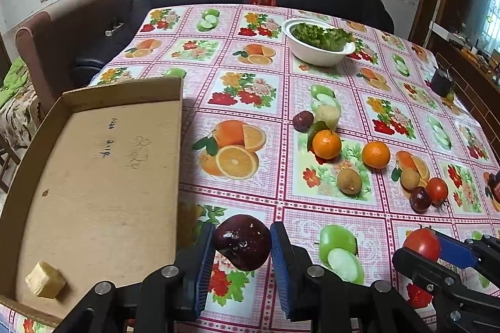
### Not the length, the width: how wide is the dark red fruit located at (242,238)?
I'd put it at 1.2 inches.

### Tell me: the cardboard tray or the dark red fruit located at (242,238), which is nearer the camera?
The dark red fruit sits closer.

